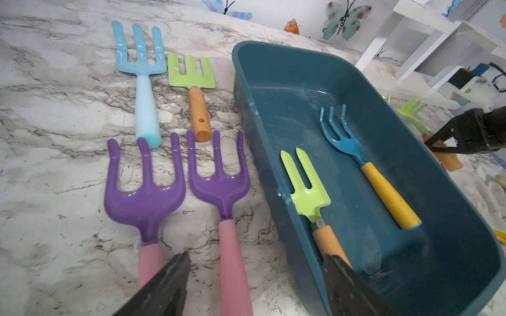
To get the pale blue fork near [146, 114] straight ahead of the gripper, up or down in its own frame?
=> up
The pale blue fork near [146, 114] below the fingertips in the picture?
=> no
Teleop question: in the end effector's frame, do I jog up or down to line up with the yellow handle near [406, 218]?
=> down
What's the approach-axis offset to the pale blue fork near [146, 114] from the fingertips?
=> 141 mm
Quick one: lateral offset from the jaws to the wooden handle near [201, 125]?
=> 66 mm left
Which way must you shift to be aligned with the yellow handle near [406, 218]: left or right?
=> right
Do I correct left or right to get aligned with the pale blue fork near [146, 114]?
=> left
